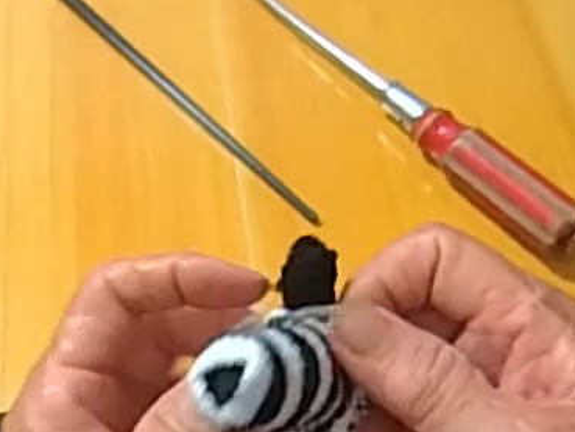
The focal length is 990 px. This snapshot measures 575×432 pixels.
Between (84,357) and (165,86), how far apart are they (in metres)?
0.23

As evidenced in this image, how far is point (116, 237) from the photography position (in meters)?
0.43

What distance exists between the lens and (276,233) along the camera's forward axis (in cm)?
44.3

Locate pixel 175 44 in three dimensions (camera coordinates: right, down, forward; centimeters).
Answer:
(-5.8, -8.9, 50.9)

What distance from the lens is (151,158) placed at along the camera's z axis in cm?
46.2

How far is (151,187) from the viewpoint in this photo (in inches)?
17.79

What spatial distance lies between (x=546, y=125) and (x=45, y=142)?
0.769ft

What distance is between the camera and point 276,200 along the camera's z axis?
45.3 centimetres

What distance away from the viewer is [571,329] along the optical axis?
0.888ft

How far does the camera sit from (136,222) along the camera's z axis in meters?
0.44

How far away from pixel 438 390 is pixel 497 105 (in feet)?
0.82

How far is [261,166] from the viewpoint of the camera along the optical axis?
1.515ft

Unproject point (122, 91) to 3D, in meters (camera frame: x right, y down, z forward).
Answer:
(-0.082, -0.062, 0.484)

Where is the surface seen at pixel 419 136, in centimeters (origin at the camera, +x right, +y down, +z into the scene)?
(5.9, -3.6, 45.7)

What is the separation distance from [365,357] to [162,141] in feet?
0.74

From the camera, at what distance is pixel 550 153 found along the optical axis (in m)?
0.47

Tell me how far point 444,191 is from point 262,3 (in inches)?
5.79
